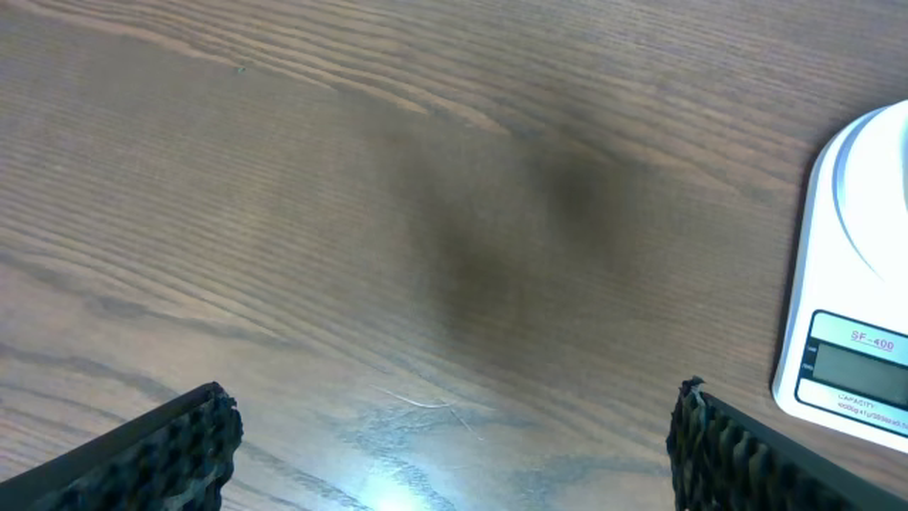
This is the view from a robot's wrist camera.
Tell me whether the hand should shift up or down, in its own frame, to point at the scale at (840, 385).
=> down
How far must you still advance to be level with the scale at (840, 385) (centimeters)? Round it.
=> 13 cm
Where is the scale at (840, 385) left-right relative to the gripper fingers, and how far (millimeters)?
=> 217 mm right
